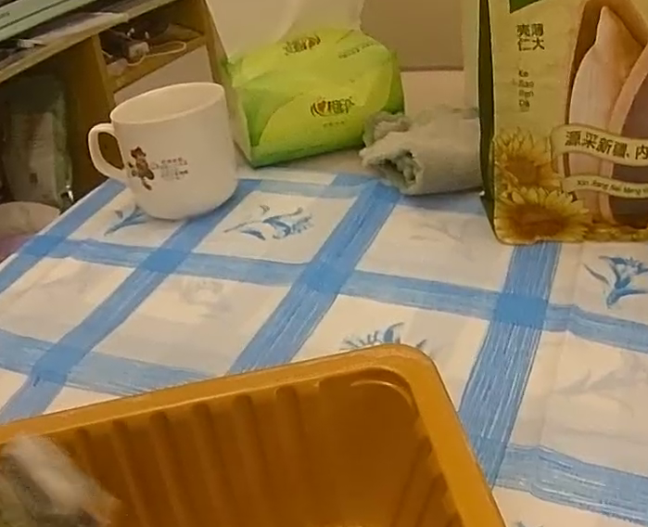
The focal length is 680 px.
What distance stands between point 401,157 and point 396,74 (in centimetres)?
10.2

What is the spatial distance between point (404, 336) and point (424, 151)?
16.0 cm

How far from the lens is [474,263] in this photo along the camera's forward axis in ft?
1.359

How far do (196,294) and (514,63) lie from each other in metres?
0.228

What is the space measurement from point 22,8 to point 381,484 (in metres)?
1.035

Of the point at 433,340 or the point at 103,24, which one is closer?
the point at 433,340

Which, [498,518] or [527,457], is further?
[527,457]

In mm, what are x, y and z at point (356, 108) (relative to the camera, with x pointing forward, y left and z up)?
(550, -26, 126)

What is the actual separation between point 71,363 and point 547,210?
298 mm

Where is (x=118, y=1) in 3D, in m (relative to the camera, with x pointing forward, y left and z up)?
(1.185, 0.366, 0.501)

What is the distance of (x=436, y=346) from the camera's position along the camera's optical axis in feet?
1.154

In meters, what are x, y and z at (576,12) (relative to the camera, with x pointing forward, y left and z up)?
(0.345, -0.134, 0.142)

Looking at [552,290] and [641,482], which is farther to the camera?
[552,290]

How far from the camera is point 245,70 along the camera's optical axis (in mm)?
549

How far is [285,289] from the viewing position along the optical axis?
408mm

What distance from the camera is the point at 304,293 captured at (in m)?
0.402

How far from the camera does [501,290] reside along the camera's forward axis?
1.271ft

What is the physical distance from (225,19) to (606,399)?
1.342ft

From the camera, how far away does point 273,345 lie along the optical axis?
1.194 ft

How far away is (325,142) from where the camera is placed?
55.9cm

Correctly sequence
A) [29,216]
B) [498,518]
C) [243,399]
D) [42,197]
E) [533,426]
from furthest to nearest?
1. [42,197]
2. [29,216]
3. [533,426]
4. [243,399]
5. [498,518]

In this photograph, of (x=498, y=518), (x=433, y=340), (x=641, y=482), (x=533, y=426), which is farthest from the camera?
(x=433, y=340)

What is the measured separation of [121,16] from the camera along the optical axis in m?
1.084
